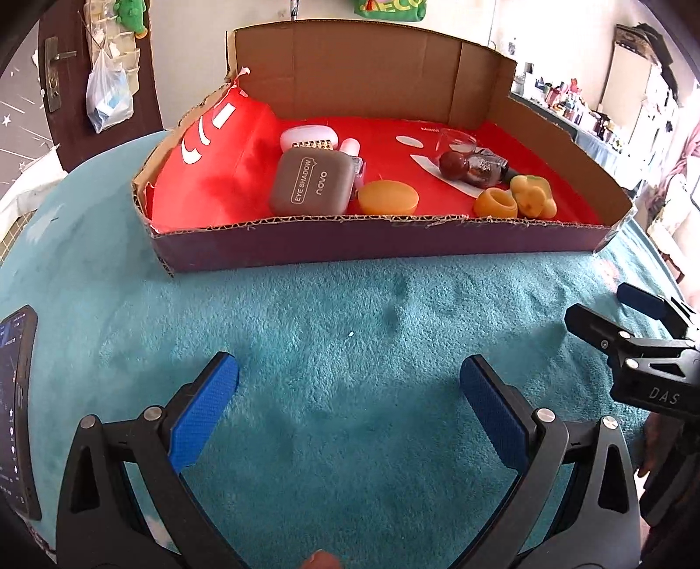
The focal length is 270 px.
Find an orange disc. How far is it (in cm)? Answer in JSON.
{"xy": [387, 198], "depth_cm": 15.6}
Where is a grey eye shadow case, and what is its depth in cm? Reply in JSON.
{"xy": [313, 183], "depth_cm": 14.9}
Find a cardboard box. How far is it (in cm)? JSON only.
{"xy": [376, 244], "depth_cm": 13.4}
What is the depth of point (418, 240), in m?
0.134
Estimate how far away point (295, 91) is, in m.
0.268
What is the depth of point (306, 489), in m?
0.077
